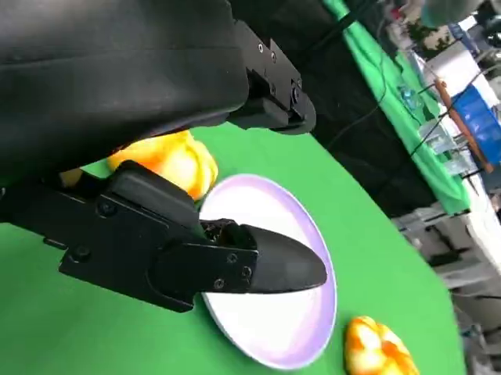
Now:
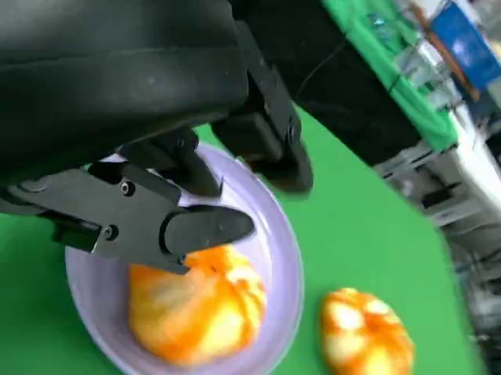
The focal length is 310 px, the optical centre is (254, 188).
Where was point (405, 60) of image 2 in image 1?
[428, 130]
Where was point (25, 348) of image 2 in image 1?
[163, 306]
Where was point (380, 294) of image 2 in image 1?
[393, 330]
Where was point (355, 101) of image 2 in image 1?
[378, 159]
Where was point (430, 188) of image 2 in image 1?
[438, 250]
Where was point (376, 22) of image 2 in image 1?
[404, 94]
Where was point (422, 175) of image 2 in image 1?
[432, 236]
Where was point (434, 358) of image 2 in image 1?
out of view
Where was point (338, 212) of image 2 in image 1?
[362, 253]
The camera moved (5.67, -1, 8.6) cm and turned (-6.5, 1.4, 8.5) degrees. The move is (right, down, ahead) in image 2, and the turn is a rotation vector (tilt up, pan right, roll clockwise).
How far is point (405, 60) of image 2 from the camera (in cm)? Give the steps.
Match in image 1: (428, 130)
Lens distortion: small
Corrected for the turn = (428, 130) rotated by (6.5, -1.4, -8.5) degrees = (410, 68)
Parallax in y = 68 − 60 = 8 px, too small to triangulate
Depth ≈ 76.9 cm
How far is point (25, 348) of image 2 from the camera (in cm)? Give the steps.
Match in image 1: (163, 306)
Lens distortion: small
Corrected for the turn = (163, 306) rotated by (6.5, -1.4, -8.5) degrees = (174, 280)
Parallax in x = 174 − 25 = 149 px
Pixels from centre = 174 − 254 = -80 px
Depth = (focal length × move right − pixels from centre × move ahead) ÷ parallax = (310 × 5.67 − (-80) × 8.6) ÷ 149 = (1757.7 − (-688)) ÷ 149 = 2445.7 ÷ 149 = 16.4 cm
